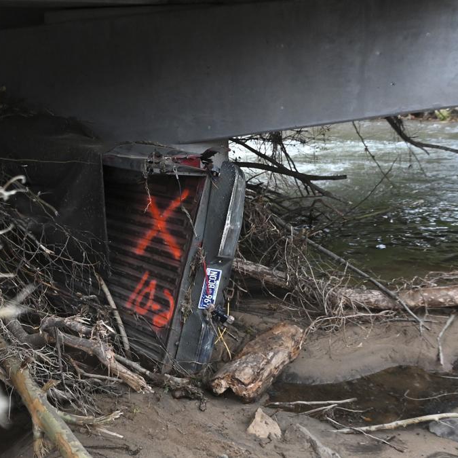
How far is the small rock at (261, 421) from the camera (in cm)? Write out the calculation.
Endpoints: (251, 419), (281, 434)
True size ≈ 23.0 cm
Apparent size = √((281 - 251)² + (434 - 419)²) = 34 px
Focal length ≈ 610 px
Distance = focal length × true size / apparent size = 610 × 23.0 / 34 = 412.6 cm
